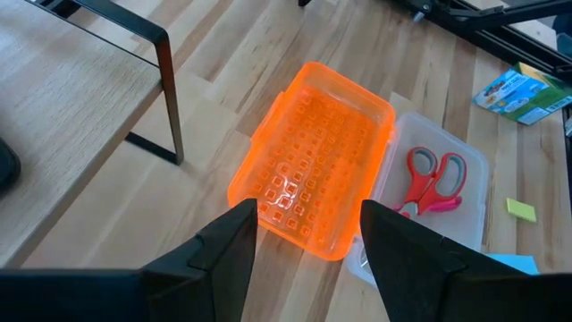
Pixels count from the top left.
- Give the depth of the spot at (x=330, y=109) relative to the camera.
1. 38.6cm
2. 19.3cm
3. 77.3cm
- 1
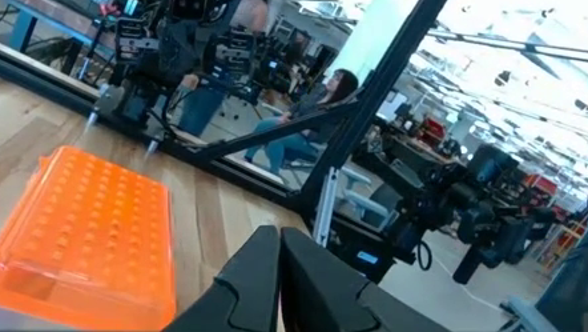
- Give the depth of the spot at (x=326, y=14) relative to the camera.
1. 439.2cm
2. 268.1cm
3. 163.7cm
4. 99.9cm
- 1
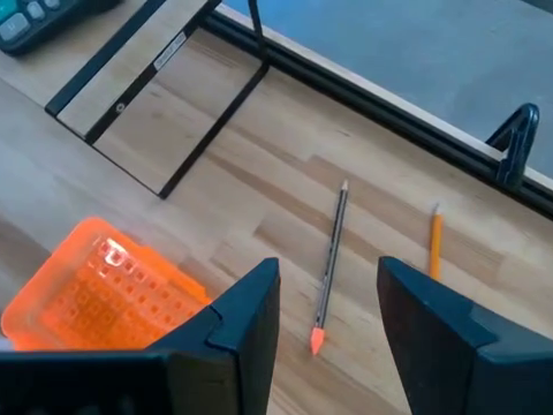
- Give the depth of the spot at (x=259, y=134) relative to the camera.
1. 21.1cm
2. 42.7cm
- 2
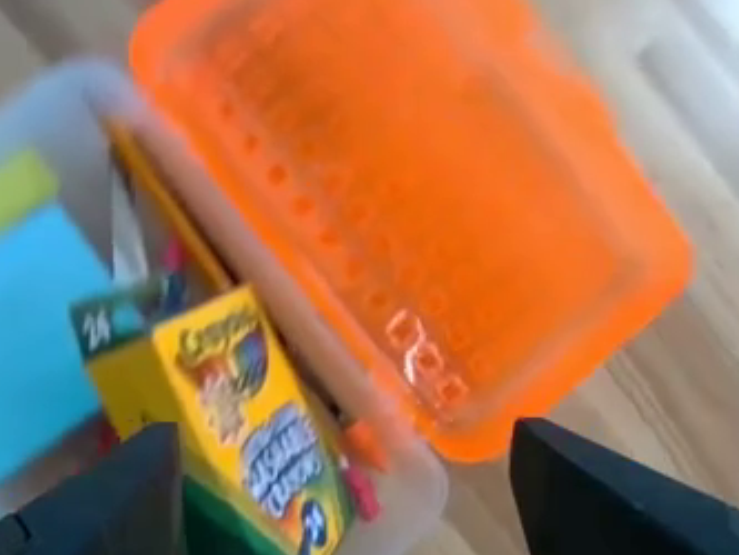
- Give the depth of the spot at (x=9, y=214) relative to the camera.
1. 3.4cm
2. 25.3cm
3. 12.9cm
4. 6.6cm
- 2
